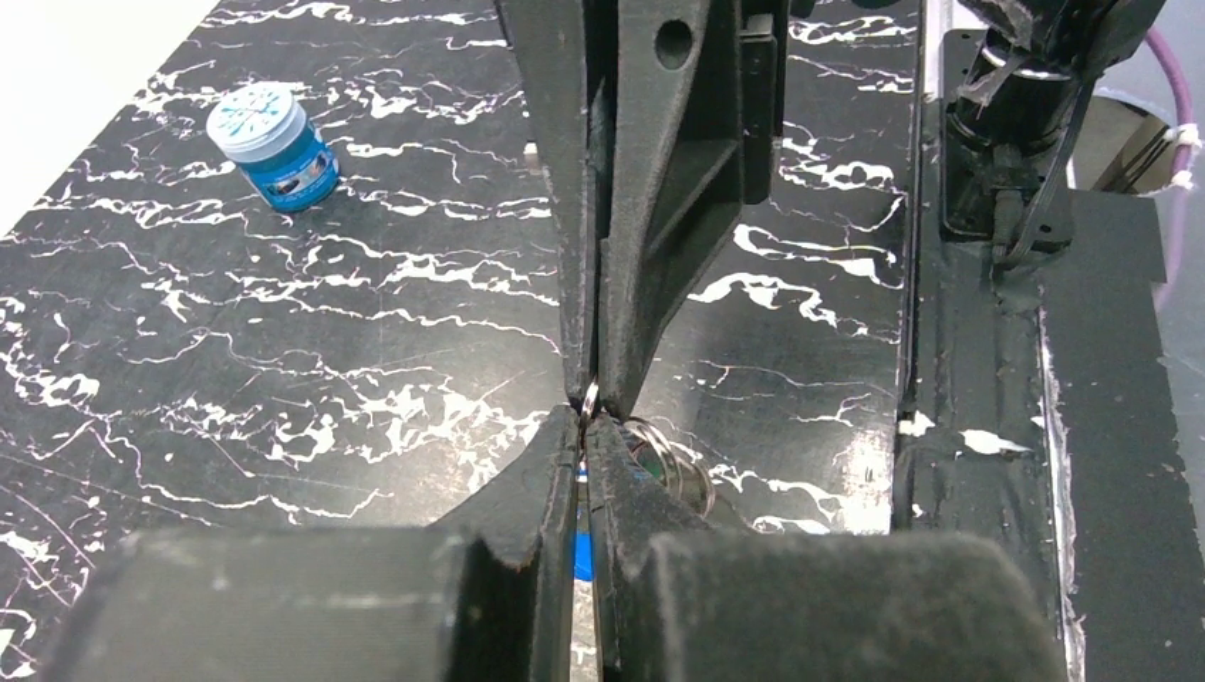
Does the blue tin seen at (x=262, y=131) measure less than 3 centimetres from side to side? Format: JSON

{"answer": false}

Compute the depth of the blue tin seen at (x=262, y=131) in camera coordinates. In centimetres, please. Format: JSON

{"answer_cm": 42.0}

